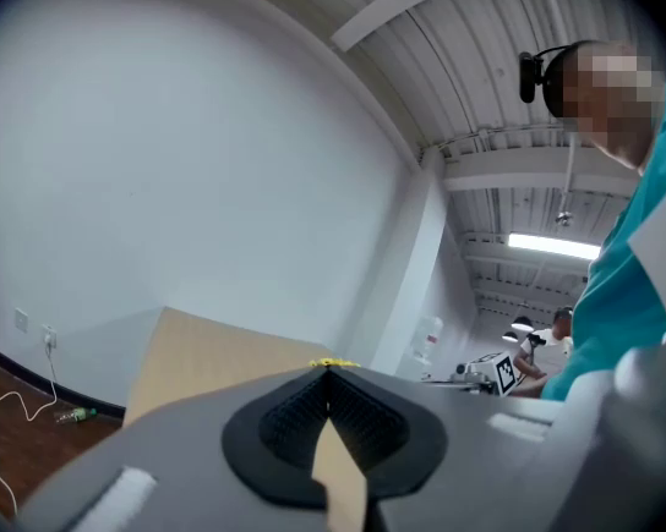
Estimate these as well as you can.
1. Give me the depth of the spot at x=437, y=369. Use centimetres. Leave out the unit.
317.5
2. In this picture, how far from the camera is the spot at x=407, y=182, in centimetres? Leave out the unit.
168.3
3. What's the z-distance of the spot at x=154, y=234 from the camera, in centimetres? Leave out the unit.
57.9
